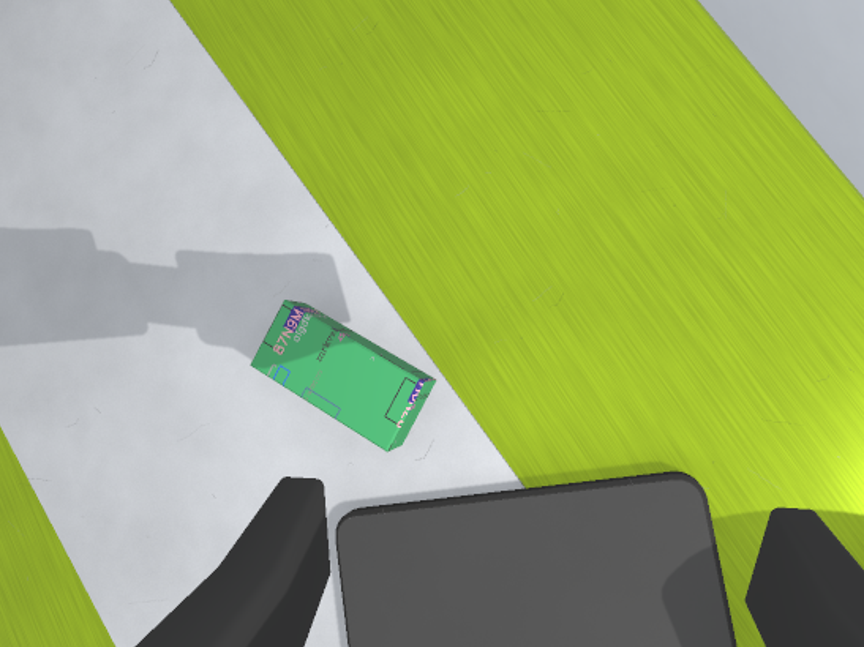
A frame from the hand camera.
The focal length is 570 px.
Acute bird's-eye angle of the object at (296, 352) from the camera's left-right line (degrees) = 29
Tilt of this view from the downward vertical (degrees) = 17
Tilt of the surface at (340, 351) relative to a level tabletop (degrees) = 0
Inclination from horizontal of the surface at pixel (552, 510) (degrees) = 0
